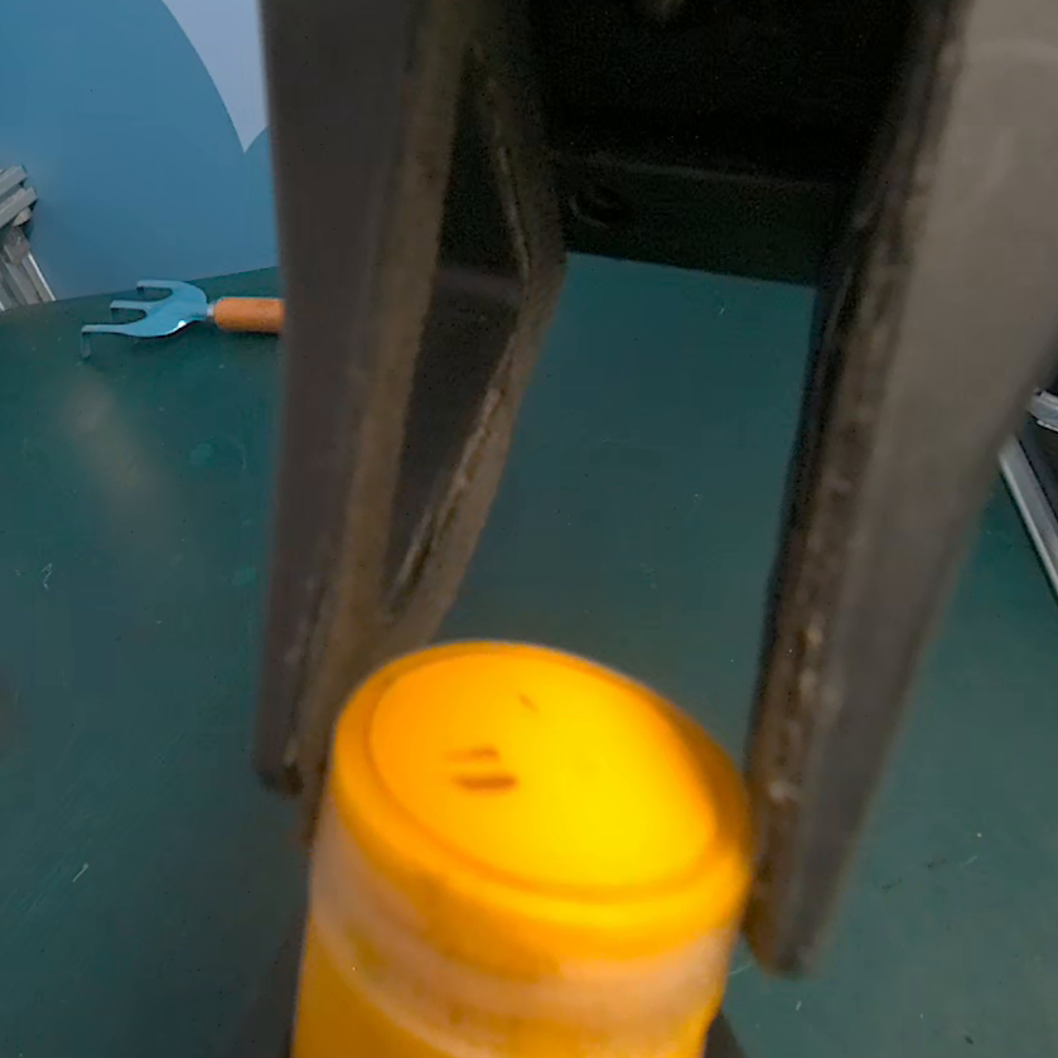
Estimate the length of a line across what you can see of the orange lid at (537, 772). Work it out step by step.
Physical span ≈ 2.3 cm
Edges: (535, 647), (541, 951)
Apparent span = √((541 - 535)² + (951 - 647)²) = 304 px
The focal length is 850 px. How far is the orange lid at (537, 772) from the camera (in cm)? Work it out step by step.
Depth = focal length · physical span / apparent span = 850 · 2.3 / 304 = 6.4 cm
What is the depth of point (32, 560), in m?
0.437
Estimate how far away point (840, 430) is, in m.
0.063
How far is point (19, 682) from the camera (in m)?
0.372
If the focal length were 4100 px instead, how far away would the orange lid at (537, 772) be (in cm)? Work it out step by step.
Depth = focal length · physical span / apparent span = 4100 · 2.3 / 304 = 31.0 cm
